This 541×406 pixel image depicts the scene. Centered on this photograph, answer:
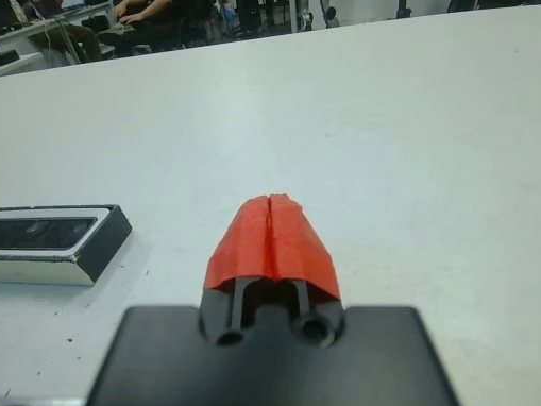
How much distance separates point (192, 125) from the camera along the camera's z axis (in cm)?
34.7

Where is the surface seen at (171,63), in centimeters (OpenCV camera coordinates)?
(-19.2, -27.0, 64.2)

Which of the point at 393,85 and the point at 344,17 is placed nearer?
the point at 393,85

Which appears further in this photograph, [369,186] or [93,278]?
[369,186]

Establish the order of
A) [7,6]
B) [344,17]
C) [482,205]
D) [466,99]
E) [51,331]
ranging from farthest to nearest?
[344,17], [7,6], [466,99], [482,205], [51,331]

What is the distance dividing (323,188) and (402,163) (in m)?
0.059

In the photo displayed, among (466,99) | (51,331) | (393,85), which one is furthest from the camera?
(393,85)

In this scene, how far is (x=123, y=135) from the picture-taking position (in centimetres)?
35.8

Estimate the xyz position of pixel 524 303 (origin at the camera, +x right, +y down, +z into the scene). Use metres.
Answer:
(0.103, 0.041, 0.125)

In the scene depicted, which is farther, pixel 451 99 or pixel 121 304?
pixel 451 99

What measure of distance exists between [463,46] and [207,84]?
0.343 m

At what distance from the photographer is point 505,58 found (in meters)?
0.367

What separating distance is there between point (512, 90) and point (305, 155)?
0.206m

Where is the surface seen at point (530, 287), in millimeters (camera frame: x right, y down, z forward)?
(110, 36, 131)

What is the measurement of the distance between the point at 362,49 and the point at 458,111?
0.265 metres

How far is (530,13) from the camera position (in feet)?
1.740

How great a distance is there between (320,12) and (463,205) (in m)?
3.240

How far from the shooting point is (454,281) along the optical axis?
13.9 cm

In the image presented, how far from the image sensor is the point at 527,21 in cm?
48.5

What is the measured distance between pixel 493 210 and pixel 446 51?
33.4 centimetres

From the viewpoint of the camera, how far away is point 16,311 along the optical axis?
0.536ft

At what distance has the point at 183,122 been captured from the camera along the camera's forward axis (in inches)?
14.24

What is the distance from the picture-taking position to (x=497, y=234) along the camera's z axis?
15.8 centimetres
